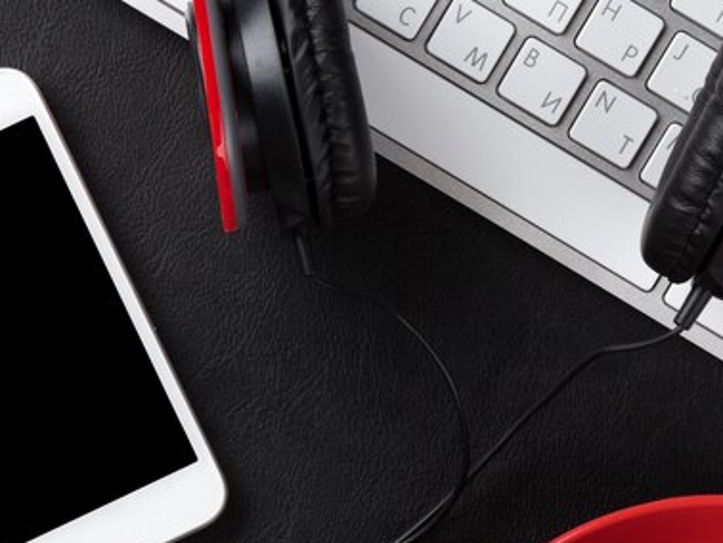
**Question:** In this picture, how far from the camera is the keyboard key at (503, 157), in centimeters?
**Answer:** 41 centimeters

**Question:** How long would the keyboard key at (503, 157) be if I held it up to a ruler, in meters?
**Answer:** 0.09 meters

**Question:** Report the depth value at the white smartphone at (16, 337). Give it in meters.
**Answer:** 0.43 meters

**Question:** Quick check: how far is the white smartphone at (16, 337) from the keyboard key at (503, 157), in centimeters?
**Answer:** 13 centimeters

